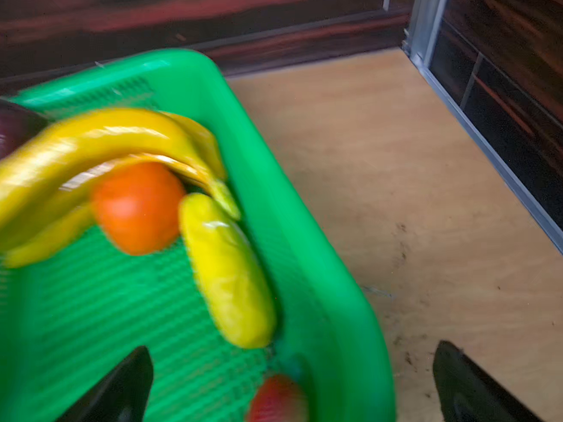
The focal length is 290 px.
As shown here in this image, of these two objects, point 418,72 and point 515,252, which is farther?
point 418,72

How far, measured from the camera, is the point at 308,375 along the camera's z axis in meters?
0.182

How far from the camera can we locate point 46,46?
16.10 inches

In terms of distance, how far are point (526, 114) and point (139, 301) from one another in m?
0.415

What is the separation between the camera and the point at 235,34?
422mm

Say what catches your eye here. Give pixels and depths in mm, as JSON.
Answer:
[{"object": "blurred strawberry", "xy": [276, 412], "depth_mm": 163}]

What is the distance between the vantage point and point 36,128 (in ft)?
0.833

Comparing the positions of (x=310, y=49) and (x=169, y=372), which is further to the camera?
(x=310, y=49)

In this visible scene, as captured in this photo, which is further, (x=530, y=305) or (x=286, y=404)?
(x=530, y=305)

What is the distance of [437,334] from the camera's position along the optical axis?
0.684 ft

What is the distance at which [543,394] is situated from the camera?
183mm

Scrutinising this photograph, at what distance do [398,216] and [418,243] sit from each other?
0.096 feet

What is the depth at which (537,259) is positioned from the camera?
231 mm

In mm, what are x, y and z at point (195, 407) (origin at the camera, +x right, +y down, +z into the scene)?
(-56, 122, 200)

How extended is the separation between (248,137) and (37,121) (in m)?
0.200

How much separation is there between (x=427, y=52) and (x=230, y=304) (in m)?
0.472

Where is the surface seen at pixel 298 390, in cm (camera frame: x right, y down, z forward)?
(1.0, 9.9, 17.5)

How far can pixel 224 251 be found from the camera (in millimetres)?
213
